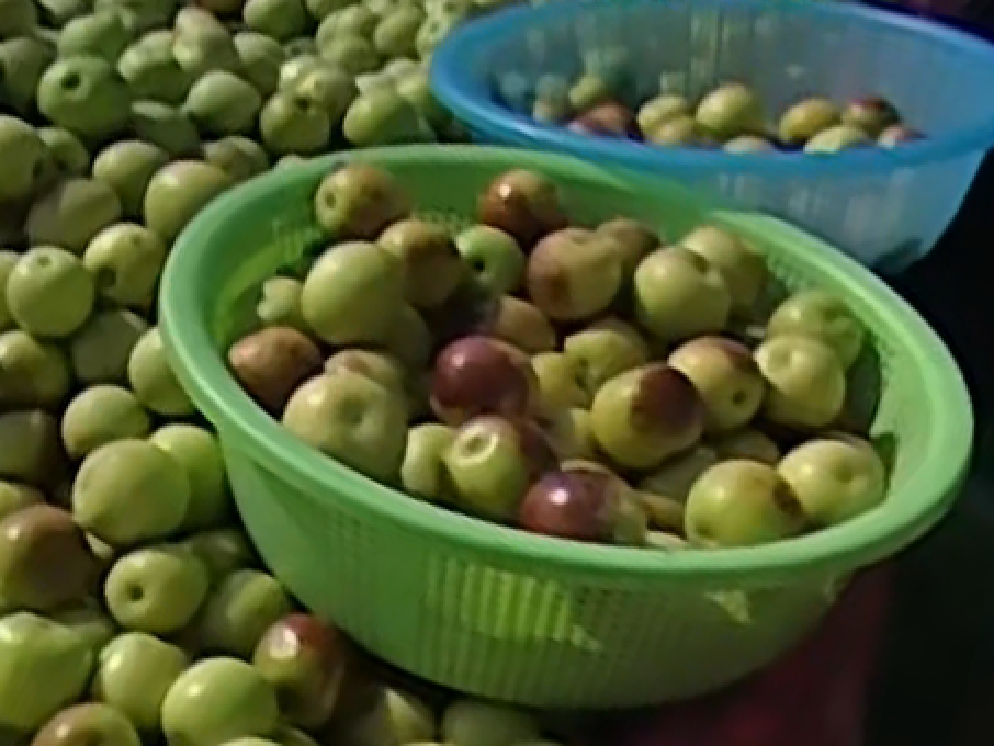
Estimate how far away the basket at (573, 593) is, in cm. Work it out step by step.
Edge pixels: (158, 282), (947, 513)
Physical size ≈ 29.4 cm
Size in the image = √((947 − 158)² + (513 − 282)²) = 822 px
Focal length ≈ 1600 px
Distance from the camera = focal length × physical size ÷ size in the image = 1600 × 29.4 ÷ 822 = 57.2 cm
